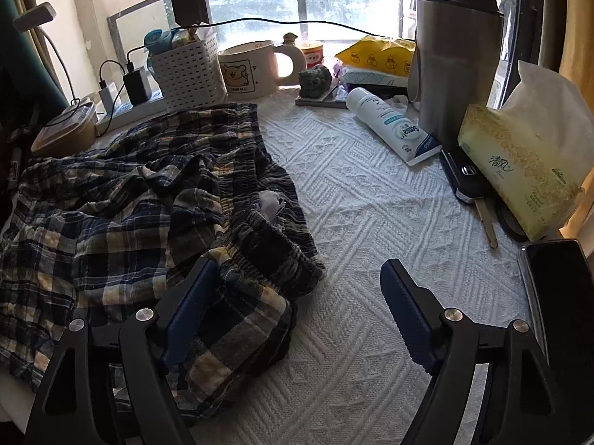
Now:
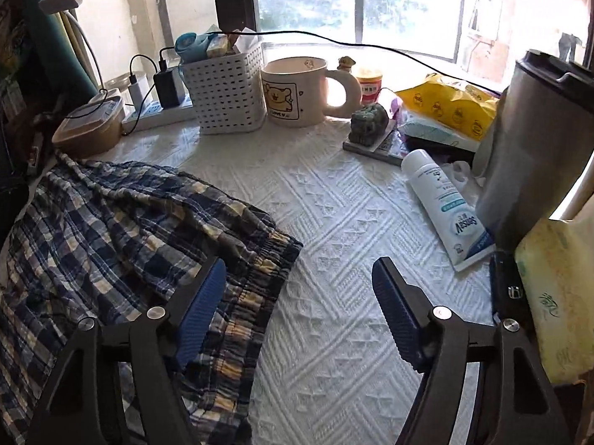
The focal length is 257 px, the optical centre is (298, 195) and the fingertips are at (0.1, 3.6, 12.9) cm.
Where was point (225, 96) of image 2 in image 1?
[190, 79]
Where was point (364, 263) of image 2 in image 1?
[326, 172]
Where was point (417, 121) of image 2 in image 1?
[354, 70]
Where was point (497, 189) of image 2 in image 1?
[430, 99]
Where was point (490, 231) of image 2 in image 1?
[433, 135]
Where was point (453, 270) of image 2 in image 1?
[406, 166]
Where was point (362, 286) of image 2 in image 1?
[328, 188]
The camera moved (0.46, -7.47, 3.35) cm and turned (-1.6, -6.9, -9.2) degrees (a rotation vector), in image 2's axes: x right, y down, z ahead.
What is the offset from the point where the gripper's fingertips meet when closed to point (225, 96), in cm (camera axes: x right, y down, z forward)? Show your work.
Same point in image 1: (190, 79)
Lens distortion: too large to triangulate
Depth by eye ≈ 31.5 cm
Right of the camera ≈ -9.7 cm
Down from the camera ≈ -13.2 cm
Offset = (right, down, depth) - fingertips = (-9.7, -13.2, 31.5) - (0.1, 3.6, 12.9) = (-9.8, -16.8, 18.6) cm
Between the fingers? no
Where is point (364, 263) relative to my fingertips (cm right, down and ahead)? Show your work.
Same point in image 1: (326, 172)
Lens distortion: small
With the camera's turn undone = (326, 172) rotated by (1.6, 6.9, 9.2) degrees = (362, 172)
Disparity in y = 172 - 263 = -91 px
Pixels from centre = 172 - 195 = -23 px
Depth = (focal length × move down - pixels from centre × move ahead) / disparity = (257 × (-7.47) - (-23) × 3.35) / (-91) = (-1919.79 - (-77.05)) / (-91) = -1842.74 / (-91) = 20.2 cm
Right of the camera ≈ 5.4 cm
Down from the camera ≈ 5.6 cm
Offset = (right, down, depth) - fingertips = (5.4, 5.6, 20.2) - (0.1, 3.6, 12.9) = (5.3, 2.0, 7.3) cm
Between the fingers? no
